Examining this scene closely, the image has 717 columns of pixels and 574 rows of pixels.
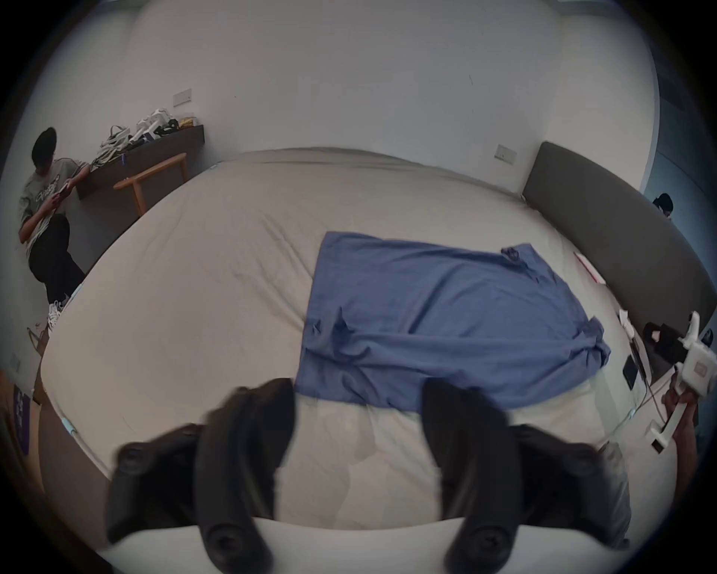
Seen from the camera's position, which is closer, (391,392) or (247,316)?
(391,392)

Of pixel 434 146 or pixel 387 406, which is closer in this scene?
pixel 387 406

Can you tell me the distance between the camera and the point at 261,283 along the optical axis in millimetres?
314

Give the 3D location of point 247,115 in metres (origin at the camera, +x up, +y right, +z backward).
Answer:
(1.015, -0.655, -0.857)

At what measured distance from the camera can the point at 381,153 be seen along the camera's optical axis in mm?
1086

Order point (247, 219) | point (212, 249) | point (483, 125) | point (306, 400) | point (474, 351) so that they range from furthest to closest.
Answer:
point (483, 125) → point (247, 219) → point (212, 249) → point (474, 351) → point (306, 400)

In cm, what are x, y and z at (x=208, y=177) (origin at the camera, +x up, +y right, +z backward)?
(47.8, -65.1, -68.3)

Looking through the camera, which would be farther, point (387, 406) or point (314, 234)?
point (314, 234)

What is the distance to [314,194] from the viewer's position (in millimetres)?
576

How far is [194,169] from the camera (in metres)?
1.023

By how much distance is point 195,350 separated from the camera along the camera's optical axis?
0.220 metres

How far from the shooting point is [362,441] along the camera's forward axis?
7.19 inches

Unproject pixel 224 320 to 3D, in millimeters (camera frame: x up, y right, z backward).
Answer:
(-46, -190, -259)

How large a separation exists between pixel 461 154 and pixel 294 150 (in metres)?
1.006

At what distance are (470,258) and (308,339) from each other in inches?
15.24

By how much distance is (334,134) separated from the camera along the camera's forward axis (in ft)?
3.288

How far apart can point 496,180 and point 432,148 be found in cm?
52.2

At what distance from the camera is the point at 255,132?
948mm

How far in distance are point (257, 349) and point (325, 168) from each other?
0.791m

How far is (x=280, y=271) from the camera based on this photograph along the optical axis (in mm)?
336

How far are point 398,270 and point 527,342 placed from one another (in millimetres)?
273

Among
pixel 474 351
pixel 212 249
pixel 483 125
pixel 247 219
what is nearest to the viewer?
pixel 474 351

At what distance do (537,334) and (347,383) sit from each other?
0.360 m
